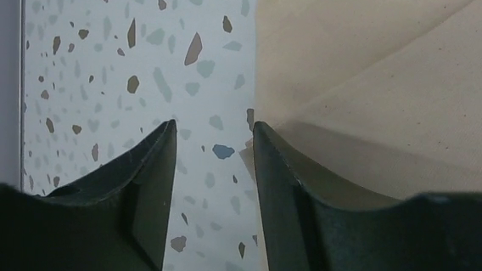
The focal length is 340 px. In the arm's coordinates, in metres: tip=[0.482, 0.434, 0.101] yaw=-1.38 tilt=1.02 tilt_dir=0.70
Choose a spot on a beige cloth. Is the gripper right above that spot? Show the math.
Beige cloth: at (369, 15)
Spot straight below the gripper: (287, 114)
Gap right in the image ~ 0.047 m
Gap up in the image ~ 0.055 m
Image right, in the arm's axes = (cos(yaw), sin(yaw)) = (cos(-1.38), sin(-1.38)) = (0.190, -0.982)
Image up, in the arm's axes = (-sin(yaw), cos(yaw)) = (0.982, 0.190)
Move = gap right * image right + gap up * image up = 0.047 * (0.190, -0.982) + 0.055 * (0.982, 0.190) = (0.063, -0.036) m
New position = tip + move = (0.482, 0.434) + (0.063, -0.036) = (0.545, 0.398) m
Distance to move = sqrt(0.063**2 + (-0.036)**2) = 0.073 m
Lined up (within 0.02 m)? 0.073 >= 0.02, so no
